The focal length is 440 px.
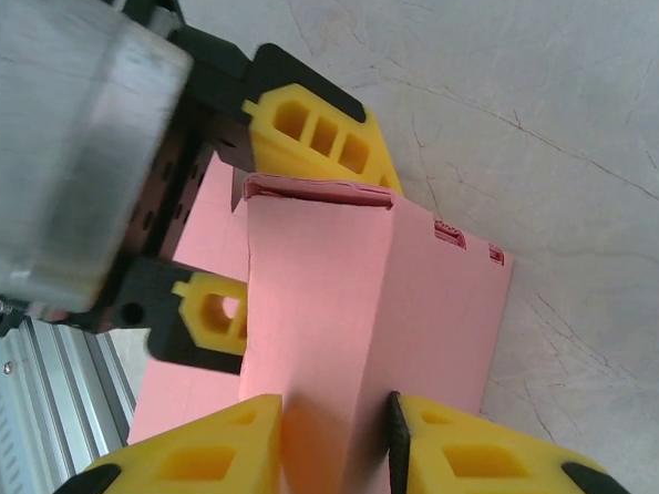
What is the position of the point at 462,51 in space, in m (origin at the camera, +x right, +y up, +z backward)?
(0.056, 0.082, -0.183)

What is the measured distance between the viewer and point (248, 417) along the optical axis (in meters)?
0.080

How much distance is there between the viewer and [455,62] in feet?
0.603

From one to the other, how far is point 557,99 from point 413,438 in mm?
144

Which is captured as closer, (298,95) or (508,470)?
(508,470)

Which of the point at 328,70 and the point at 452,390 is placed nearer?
the point at 452,390

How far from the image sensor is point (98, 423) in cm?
28.0

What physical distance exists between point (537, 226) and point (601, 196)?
23 millimetres

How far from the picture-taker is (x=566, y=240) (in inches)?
6.01

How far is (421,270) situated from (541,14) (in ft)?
0.433

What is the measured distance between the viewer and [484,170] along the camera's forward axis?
0.171m

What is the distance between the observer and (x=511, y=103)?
6.66 inches

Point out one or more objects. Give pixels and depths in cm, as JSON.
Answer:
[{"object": "raised pink wall", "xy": [316, 309], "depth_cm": 9.2}]

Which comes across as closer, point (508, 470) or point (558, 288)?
point (508, 470)

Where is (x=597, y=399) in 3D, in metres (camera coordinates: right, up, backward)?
(0.089, -0.050, -0.141)

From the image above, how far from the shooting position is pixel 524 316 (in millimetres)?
156

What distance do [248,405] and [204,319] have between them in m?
0.044

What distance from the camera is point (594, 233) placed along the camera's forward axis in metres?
0.148
